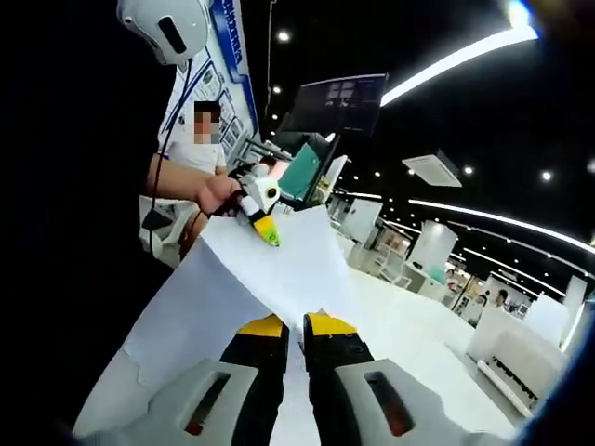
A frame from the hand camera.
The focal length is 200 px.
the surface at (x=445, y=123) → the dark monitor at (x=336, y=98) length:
2349 mm.
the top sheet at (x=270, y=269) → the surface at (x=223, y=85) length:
2756 mm.
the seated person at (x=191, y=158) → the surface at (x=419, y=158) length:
3243 mm.
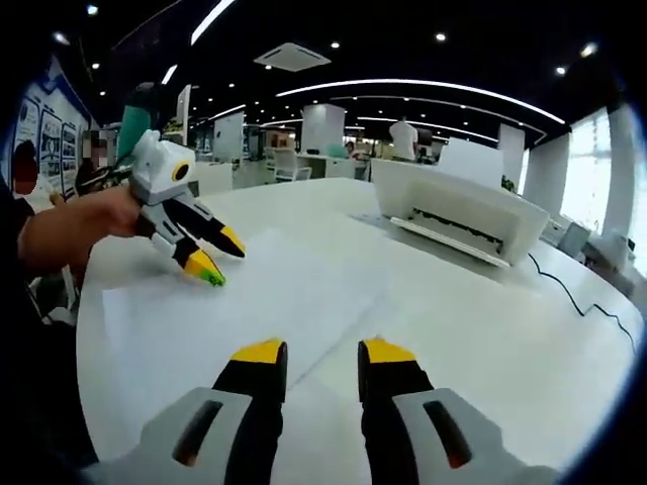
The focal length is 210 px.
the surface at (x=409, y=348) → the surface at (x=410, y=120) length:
6776 mm.
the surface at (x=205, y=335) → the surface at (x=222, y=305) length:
45 mm.
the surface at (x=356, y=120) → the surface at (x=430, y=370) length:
6617 mm.
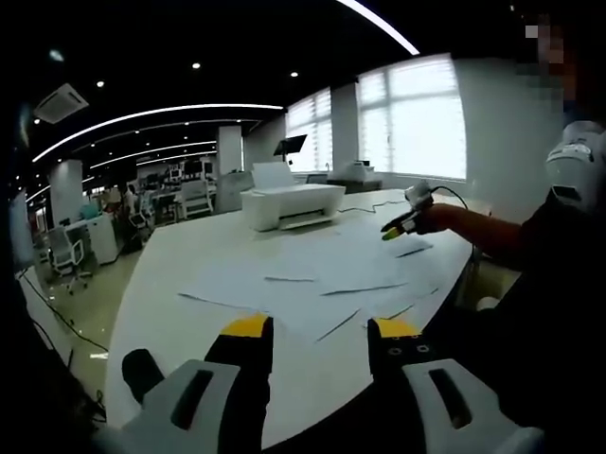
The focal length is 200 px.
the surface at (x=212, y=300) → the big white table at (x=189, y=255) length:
284 mm.
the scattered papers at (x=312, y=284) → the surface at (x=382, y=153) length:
2894 mm.
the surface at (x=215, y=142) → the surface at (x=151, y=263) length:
6499 mm.
